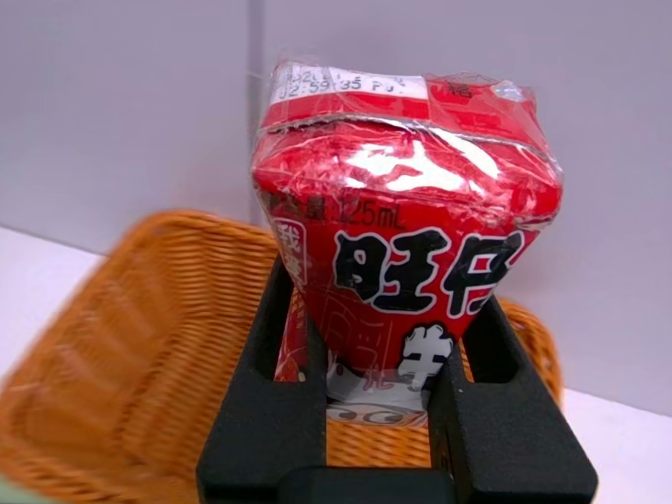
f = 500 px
the spot at pixel (106,485) depth (centimetres): 23.1
distance from camera to the spot at pixel (670,16) (centimetres): 21.2
the spot at pixel (243,69) distance from lens (centimetres): 27.4
the spot at pixel (562,217) / the spot at pixel (106,485) distance (centimetres): 28.2
distance the spot at pixel (670,16) to the spot at pixel (510,64) (centimetres): 6.5
the spot at pixel (555,391) distance to camera (centimetres): 30.7
the spot at pixel (562,217) z distance from camera (centimetres): 29.7
est. distance the spot at pixel (243,69) to the spot at pixel (555,391) (centimetres): 26.4
